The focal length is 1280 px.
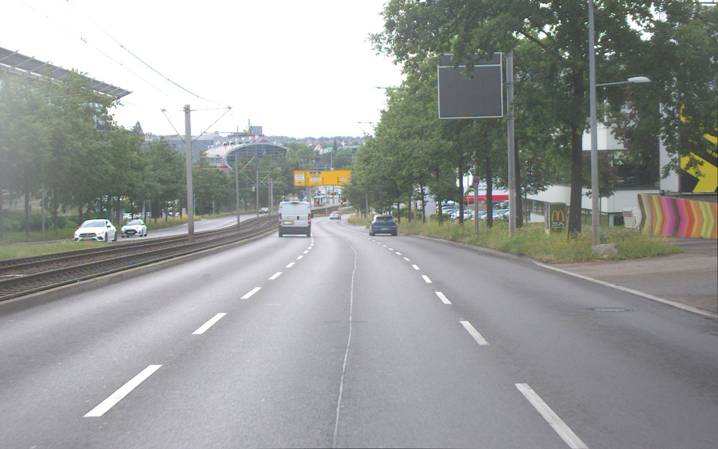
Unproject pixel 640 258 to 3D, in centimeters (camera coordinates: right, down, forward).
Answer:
(714, 96, 3224)

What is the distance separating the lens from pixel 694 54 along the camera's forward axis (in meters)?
34.8

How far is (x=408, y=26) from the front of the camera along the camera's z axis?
38504mm

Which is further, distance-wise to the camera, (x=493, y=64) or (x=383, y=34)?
(x=493, y=64)

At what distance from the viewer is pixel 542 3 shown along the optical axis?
35.6m

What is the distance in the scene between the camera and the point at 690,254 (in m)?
31.9

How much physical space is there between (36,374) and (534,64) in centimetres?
4052

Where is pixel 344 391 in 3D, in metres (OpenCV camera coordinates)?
(-0.10, 1.40, 10.51)

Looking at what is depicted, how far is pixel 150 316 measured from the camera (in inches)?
691

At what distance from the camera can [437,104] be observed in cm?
5766

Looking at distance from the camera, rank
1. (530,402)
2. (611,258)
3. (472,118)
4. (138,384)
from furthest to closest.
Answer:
(472,118) > (611,258) > (138,384) > (530,402)

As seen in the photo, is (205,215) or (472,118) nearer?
(472,118)

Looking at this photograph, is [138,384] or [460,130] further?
[460,130]

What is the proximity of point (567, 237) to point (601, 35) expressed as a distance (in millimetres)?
6967

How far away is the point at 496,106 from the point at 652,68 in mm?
11885

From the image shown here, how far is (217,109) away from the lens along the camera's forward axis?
70.0 metres

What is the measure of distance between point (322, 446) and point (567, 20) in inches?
1184

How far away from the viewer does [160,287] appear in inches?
940

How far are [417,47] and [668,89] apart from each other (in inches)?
309

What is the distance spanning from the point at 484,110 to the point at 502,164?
9000 millimetres

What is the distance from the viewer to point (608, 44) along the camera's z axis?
37679mm

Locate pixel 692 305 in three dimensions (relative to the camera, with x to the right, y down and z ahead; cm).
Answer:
(502, 127, 1920)

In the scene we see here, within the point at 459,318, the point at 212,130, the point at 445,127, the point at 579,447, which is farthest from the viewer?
the point at 212,130
